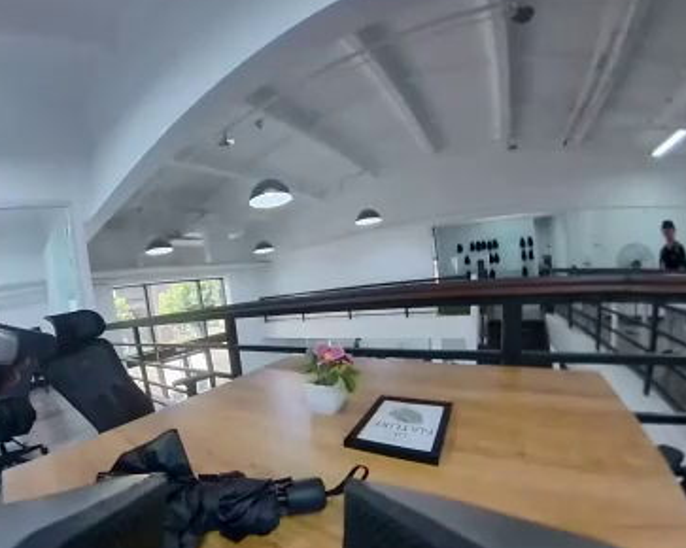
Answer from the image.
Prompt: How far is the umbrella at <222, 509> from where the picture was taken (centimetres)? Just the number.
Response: 21.4

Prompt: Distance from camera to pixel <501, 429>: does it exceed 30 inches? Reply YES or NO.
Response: NO.

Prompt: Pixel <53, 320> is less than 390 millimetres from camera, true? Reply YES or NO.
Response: NO.

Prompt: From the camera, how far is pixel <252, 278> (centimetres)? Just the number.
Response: 625.3

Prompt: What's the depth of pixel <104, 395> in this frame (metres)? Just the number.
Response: 0.866

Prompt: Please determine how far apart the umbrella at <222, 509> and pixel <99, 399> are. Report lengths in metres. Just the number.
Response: 1.109

